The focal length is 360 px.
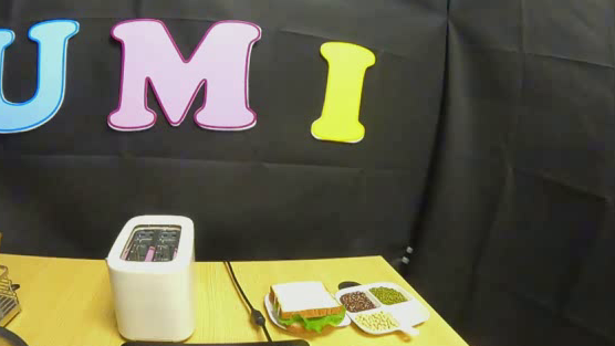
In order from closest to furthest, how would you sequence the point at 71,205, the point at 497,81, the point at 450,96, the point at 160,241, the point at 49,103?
the point at 160,241 → the point at 49,103 → the point at 71,205 → the point at 497,81 → the point at 450,96

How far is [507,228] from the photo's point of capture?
90.0cm

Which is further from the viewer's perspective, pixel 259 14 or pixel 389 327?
pixel 259 14

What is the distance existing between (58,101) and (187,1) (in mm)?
421

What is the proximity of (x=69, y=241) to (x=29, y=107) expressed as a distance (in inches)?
16.48

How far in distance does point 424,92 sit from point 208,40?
0.66 meters

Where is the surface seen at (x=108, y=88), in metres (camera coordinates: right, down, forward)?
(-0.462, -0.241, 0.734)

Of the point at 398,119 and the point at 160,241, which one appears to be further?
the point at 398,119

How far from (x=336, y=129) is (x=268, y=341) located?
0.66 meters

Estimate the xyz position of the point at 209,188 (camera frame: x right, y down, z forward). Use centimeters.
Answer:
(-25.0, 4.4, 88.9)

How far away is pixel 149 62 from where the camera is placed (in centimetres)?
75.7

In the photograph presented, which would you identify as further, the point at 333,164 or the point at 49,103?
the point at 333,164

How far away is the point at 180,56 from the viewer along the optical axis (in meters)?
0.78

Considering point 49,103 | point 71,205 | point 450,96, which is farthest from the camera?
point 450,96

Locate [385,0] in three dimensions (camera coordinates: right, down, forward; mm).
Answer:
(251, -584, 932)

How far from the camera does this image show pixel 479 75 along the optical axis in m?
0.97

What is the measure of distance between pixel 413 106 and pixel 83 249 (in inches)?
41.65

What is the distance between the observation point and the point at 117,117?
29.93 inches

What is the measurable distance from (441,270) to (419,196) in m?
0.28

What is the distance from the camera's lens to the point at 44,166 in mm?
707

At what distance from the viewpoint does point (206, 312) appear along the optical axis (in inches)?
22.78

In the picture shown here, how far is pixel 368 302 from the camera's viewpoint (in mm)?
634

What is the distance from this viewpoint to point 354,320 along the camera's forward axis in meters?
0.57
